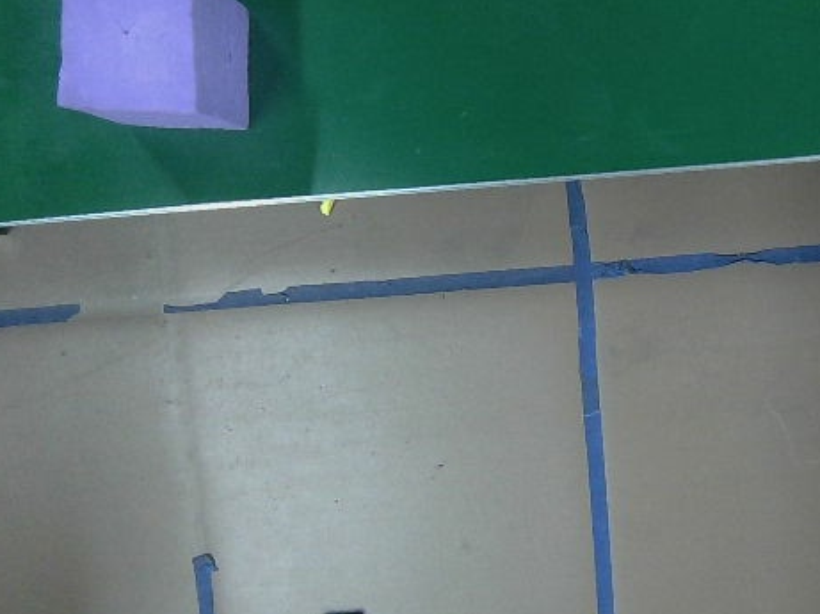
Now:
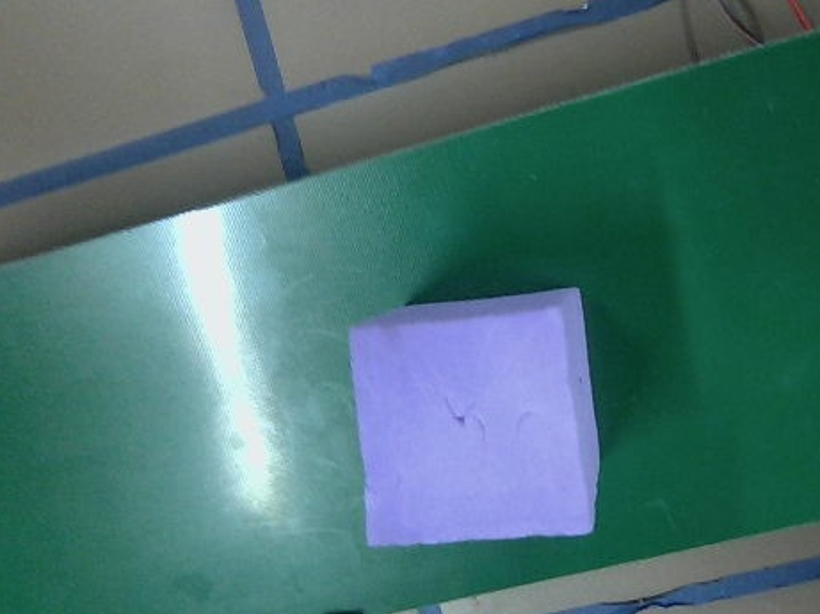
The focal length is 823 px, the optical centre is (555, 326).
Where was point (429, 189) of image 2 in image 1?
out of view
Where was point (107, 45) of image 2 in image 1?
out of view
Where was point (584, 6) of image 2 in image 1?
out of view
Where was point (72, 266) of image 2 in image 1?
out of view
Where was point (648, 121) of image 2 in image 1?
out of view
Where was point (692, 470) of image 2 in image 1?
out of view
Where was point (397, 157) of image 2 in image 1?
out of view
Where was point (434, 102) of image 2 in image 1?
out of view
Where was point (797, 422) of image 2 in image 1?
out of view
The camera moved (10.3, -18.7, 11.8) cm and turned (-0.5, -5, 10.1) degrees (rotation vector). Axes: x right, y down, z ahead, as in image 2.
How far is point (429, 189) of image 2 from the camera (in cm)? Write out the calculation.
In image 1: out of view, so can't triangulate
Estimated depth ≈ 26.6 cm
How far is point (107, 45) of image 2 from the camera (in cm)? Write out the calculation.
In image 1: out of view, so can't triangulate
Estimated depth ≈ 33.9 cm
